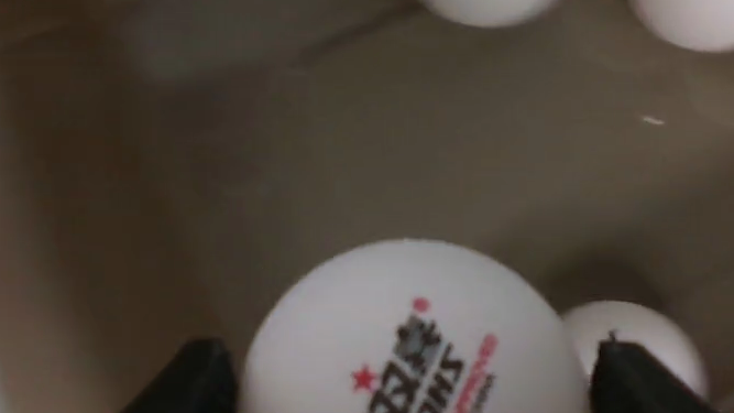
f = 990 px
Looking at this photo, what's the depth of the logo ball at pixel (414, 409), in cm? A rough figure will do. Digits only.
10
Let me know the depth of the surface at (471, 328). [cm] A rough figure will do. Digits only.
10
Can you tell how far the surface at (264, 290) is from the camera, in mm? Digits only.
233
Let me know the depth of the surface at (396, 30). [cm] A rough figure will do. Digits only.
24
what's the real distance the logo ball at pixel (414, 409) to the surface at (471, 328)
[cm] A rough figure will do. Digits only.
1
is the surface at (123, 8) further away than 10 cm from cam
yes
